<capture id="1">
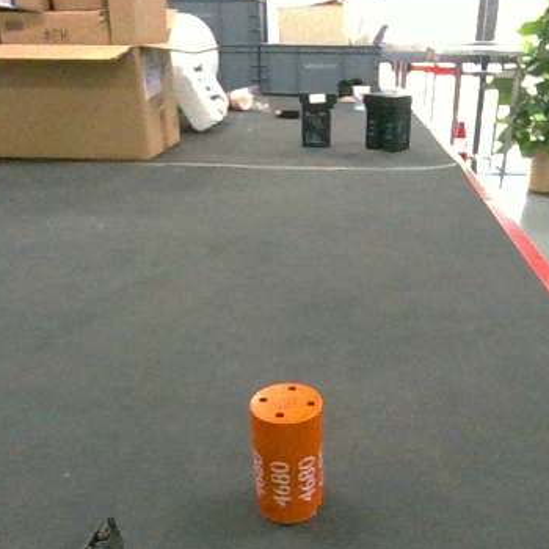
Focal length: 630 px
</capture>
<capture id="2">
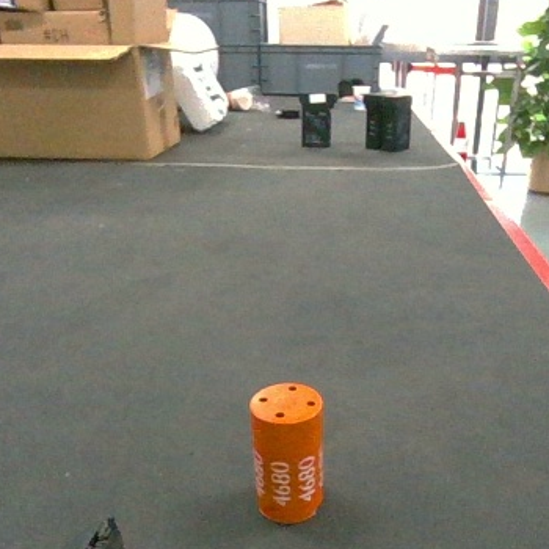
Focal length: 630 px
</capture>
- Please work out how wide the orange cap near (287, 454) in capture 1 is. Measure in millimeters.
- From the image, the width of the orange cap near (287, 454) in capture 1 is estimated at 42 mm.
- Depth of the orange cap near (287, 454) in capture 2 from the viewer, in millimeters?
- The image puts the orange cap near (287, 454) in capture 2 at a depth of 375 mm.
